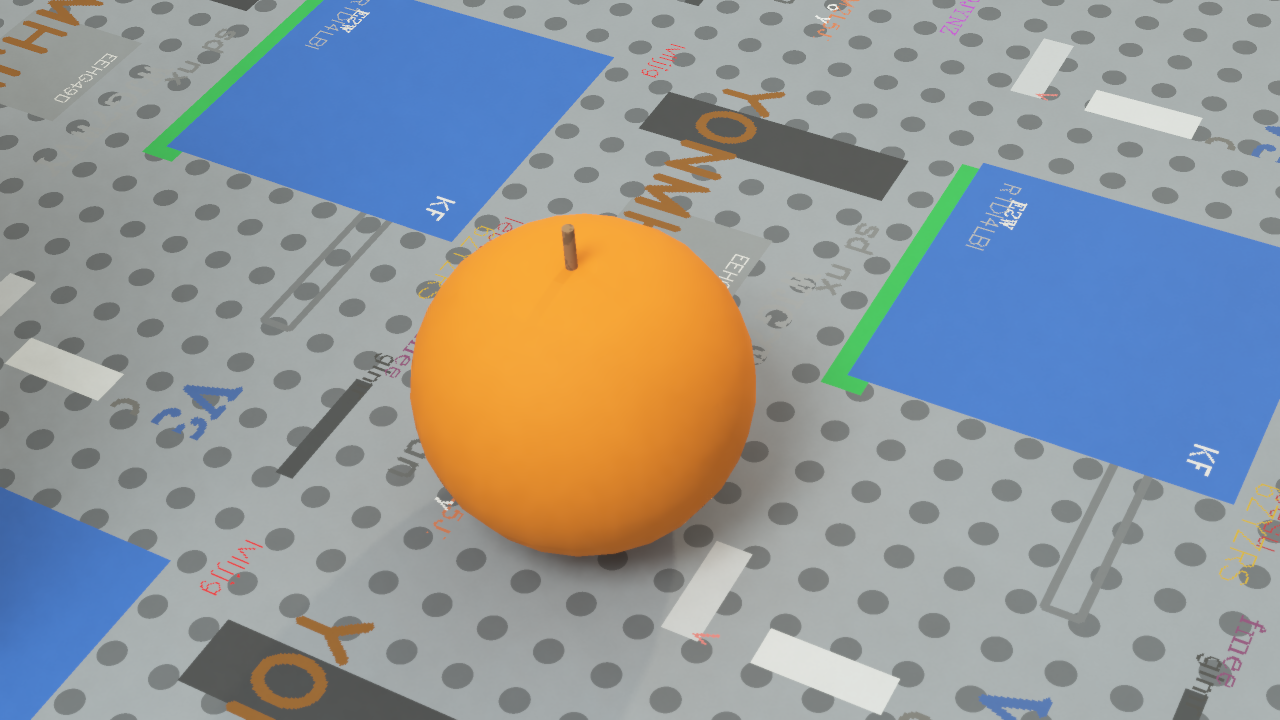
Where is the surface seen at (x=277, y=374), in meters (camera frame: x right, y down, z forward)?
(-0.086, 0.003, 0.475)

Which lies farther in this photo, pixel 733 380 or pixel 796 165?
pixel 796 165

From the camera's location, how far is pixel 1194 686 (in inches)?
15.71

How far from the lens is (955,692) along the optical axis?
15.79 inches

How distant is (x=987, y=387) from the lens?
0.460 m

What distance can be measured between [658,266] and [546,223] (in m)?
0.028

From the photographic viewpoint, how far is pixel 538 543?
40.7cm

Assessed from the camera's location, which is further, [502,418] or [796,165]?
[796,165]

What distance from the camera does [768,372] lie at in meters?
0.467

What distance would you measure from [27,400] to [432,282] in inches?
3.95

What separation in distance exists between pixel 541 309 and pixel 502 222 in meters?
0.122

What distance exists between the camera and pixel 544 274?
39.6cm

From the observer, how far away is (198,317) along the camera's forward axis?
0.490m

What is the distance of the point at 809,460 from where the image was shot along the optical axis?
0.447m

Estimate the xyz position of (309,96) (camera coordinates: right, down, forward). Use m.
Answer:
(-0.091, -0.073, 0.551)

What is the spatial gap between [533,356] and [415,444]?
79 mm

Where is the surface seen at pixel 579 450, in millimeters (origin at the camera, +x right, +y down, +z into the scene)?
(-12, 18, 387)

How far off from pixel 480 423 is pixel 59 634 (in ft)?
0.351

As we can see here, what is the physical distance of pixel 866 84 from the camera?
54.2 centimetres

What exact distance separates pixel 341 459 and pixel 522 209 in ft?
0.304

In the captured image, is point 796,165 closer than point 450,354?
No
